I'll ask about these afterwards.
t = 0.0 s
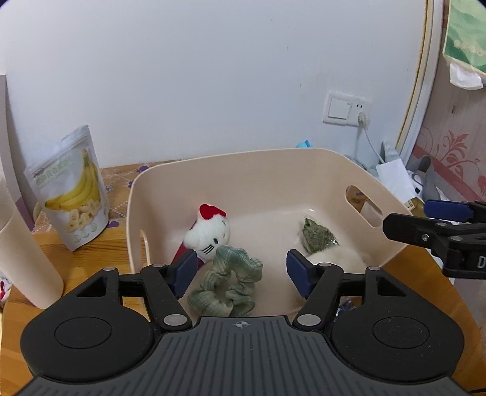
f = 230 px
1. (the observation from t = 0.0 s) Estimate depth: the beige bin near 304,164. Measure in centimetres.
33.0 centimeters.
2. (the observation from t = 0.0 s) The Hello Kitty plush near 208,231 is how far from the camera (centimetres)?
26.6 centimeters.
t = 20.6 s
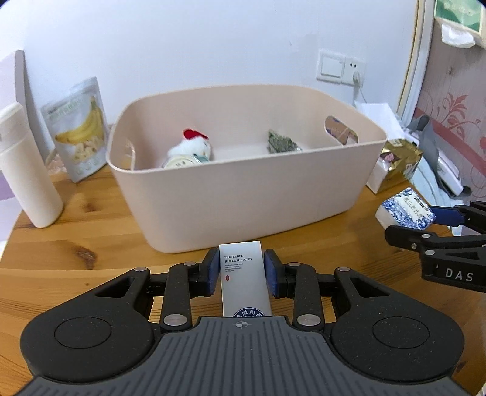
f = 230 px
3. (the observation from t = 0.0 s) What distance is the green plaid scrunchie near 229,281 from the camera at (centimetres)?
23.7 centimeters.
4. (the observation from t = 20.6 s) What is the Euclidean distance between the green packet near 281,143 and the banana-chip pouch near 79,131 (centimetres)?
33.1 centimeters.
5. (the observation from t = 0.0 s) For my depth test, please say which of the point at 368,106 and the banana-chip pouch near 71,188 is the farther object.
The point at 368,106.
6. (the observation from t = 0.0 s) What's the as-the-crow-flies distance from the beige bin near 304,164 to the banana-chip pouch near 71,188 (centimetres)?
33.7 centimeters.
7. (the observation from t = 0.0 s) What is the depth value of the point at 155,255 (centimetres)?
23.8 centimeters.
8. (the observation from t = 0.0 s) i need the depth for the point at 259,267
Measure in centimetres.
23.6 centimeters.
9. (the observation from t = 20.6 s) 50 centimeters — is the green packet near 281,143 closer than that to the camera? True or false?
True.
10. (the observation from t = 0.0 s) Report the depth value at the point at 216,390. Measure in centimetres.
3.6 centimeters.
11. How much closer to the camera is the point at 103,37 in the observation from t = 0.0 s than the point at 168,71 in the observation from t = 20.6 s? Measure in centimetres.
16.2 centimeters.
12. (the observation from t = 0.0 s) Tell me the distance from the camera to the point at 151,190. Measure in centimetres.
24.8 centimeters.
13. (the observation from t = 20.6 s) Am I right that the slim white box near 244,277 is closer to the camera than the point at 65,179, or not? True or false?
True.
